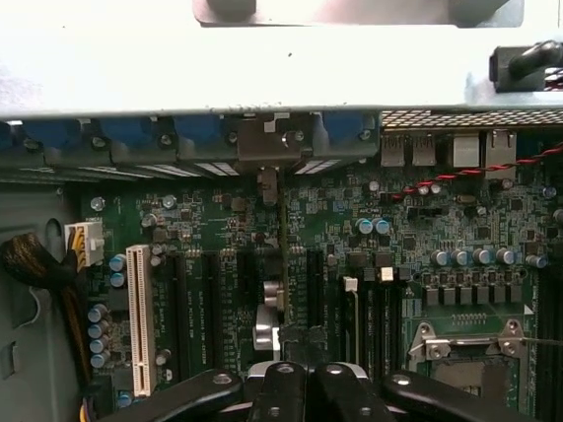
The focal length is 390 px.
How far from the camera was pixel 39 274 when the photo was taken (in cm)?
16.1

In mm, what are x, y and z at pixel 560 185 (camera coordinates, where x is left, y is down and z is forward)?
(-171, -15, 237)

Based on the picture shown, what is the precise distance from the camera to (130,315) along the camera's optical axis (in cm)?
21.5

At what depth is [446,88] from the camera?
81 millimetres

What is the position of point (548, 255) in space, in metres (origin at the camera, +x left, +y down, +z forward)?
(-0.165, 0.028, 0.238)

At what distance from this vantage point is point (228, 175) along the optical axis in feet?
0.743

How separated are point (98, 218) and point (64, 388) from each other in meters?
0.097

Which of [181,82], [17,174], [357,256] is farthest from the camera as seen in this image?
[357,256]

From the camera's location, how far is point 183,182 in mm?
227

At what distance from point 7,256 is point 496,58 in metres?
0.182

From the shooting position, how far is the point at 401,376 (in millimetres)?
103

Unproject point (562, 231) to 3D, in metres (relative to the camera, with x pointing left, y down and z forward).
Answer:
(-0.174, 0.012, 0.238)

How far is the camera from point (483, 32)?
0.081 meters

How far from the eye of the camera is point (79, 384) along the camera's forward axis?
225 mm

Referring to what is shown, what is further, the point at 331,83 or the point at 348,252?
the point at 348,252

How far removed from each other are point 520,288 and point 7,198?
0.916 feet

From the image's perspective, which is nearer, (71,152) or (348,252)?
(71,152)

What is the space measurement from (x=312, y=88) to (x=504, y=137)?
167 mm

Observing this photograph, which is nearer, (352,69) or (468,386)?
(352,69)

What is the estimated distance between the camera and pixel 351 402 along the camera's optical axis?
8.9 centimetres

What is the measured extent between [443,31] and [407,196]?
6.25 inches

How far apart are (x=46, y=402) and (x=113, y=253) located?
0.084m

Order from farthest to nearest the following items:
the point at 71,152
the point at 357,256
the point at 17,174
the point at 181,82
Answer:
the point at 357,256 > the point at 17,174 > the point at 71,152 > the point at 181,82
